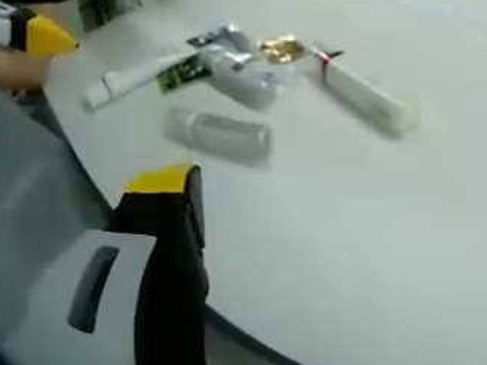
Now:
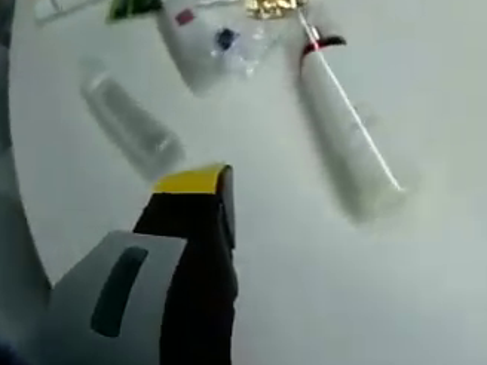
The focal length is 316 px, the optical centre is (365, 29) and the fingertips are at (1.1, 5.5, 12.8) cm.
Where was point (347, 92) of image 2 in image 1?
[359, 73]
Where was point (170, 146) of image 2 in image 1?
[267, 133]
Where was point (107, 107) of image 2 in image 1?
[211, 127]
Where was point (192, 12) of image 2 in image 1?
[240, 64]
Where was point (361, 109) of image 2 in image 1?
[368, 78]
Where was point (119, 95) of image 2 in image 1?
[217, 118]
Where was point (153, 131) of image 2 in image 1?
[255, 126]
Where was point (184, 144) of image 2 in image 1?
[274, 130]
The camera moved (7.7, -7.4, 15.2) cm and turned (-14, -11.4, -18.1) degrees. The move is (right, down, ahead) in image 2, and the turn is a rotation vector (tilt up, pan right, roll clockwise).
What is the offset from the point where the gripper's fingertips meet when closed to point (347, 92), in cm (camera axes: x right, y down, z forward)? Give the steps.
Match in image 1: (359, 73)
Lens distortion: small
With the camera's turn undone = (359, 73) rotated by (14, 11.4, 18.1) degrees = (420, 2)
Parallax in y = 2 − 92 = -90 px
Pixels from centre = 2 − 29 = -27 px
Depth = (focal length × move down − pixels from centre × move ahead) / parallax = (316 × (-7.4) − (-27) × 15.2) / (-90) = (-2338.4 − (-410.4)) / (-90) = -1928 / (-90) = 21.4 cm
Right of the camera = (x − centre x) × depth / focal length = (347 − 365) × 21.4 / 316 = -1.2 cm
Down from the camera = (y − centre y) × depth / focal length = (92 − 29) × 21.4 / 316 = 4.3 cm
Offset = (right, down, depth) − fingertips = (-1.2, 4.3, 21.4) − (1.1, 5.5, 12.8) = (-2.3, -1.2, 8.6) cm
Between the fingers? no
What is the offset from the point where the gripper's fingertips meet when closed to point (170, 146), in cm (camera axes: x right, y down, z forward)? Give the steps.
Match in image 1: (267, 133)
Lens distortion: too large to triangulate
Estimated depth ≈ 16.8 cm
Right of the camera ≈ -12.8 cm
Down from the camera ≈ 7.6 cm
Offset = (right, down, depth) − fingertips = (-12.8, 7.6, 16.8) − (1.1, 5.5, 12.8) = (-13.9, 2.1, 4.0) cm
Between the fingers? no
